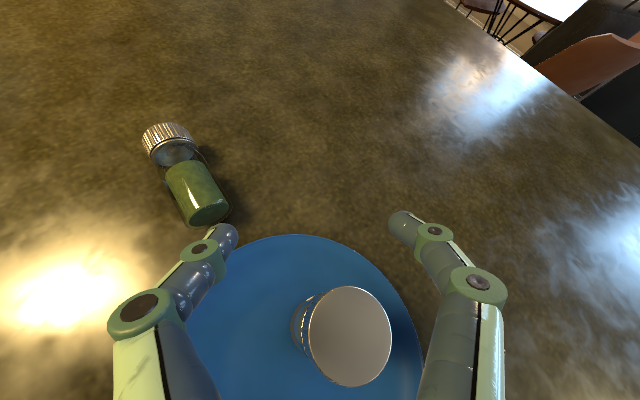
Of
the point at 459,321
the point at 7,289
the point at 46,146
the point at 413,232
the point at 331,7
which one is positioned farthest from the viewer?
the point at 331,7

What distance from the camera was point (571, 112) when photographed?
44.2 cm

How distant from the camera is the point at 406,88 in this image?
1.226 feet

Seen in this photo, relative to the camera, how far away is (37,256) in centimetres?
18.2

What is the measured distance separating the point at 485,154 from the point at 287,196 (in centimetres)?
29.9

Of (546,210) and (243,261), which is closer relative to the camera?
(243,261)

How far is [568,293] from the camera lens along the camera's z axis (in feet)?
0.857

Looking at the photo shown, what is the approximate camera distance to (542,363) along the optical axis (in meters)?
0.221

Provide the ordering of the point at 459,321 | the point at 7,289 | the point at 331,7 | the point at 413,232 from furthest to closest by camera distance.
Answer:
the point at 331,7
the point at 7,289
the point at 413,232
the point at 459,321

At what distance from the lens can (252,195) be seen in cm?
24.0

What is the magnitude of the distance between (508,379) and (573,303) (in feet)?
0.427

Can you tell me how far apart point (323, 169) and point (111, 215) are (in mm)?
206

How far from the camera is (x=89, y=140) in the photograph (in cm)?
23.2

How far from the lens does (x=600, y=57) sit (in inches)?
40.75

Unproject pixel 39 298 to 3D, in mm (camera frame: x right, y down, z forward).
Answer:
(-207, 73, 171)

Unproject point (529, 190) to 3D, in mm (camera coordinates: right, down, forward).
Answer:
(293, -13, 324)

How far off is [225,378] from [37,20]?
1.532 ft

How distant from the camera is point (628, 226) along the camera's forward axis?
330mm

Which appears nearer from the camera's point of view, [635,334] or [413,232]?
[413,232]

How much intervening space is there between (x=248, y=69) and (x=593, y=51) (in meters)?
1.553

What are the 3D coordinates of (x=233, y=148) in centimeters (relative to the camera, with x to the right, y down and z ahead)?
(-9.7, -5.8, 26.0)

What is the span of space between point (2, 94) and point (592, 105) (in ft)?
9.459

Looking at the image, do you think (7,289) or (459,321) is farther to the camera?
(7,289)
